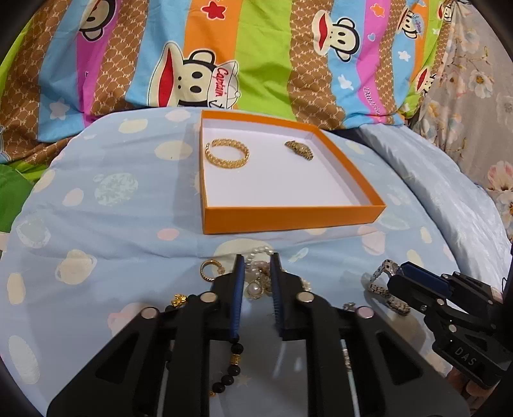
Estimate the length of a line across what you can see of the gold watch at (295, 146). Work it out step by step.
True size ≈ 4.8 cm
Edges: (286, 141), (313, 156)
Size in the image = √((313 − 286)² + (156 − 141)²) = 31 px
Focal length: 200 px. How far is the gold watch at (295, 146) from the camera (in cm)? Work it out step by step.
Distance = focal length × true size / size in the image = 200 × 4.8 / 31 = 31.0 cm
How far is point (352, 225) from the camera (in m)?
0.209
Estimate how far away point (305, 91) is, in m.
0.458
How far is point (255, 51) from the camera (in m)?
0.375
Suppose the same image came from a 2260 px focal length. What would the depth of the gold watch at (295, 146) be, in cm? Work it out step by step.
Distance = focal length × true size / size in the image = 2260 × 4.8 / 31 = 349.9 cm
